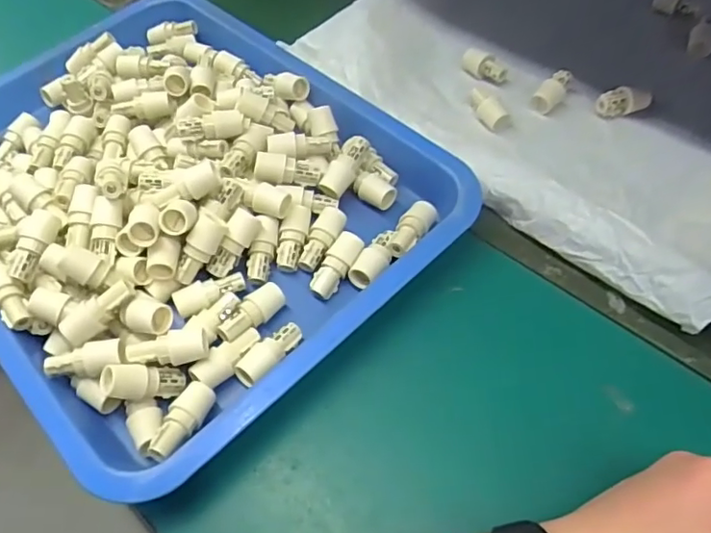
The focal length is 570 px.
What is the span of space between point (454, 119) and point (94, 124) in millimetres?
316

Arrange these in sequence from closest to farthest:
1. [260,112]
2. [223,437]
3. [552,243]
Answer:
[223,437] → [552,243] → [260,112]

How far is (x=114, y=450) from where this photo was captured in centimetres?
35.5

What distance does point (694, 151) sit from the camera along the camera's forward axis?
48.8 centimetres

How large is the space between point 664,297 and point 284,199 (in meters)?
0.266

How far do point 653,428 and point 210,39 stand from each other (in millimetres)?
527

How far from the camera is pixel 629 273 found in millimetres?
400

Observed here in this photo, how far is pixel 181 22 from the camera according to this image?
580 millimetres

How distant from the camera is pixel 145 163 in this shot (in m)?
0.442

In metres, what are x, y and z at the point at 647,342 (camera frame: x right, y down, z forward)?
(0.193, 0.050, 0.392)

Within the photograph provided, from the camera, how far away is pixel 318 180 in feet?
1.470

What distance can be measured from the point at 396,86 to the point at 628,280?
0.257m

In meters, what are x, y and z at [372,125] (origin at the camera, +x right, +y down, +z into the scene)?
(0.014, -0.117, 0.473)

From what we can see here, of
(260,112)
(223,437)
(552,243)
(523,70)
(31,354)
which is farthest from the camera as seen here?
(523,70)

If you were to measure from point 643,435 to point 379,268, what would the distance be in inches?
7.74

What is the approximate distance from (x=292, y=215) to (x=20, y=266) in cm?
19.5

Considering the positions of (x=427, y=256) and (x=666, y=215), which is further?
(x=666, y=215)

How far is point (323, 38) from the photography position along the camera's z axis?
56.8 centimetres

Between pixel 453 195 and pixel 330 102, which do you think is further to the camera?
pixel 330 102

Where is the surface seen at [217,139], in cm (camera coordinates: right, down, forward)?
(-11.0, -10.1, 44.6)

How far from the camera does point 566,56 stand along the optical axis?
1.904 feet

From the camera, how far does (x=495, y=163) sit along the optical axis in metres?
0.458

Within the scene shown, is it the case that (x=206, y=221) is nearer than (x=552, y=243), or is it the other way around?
(x=206, y=221)
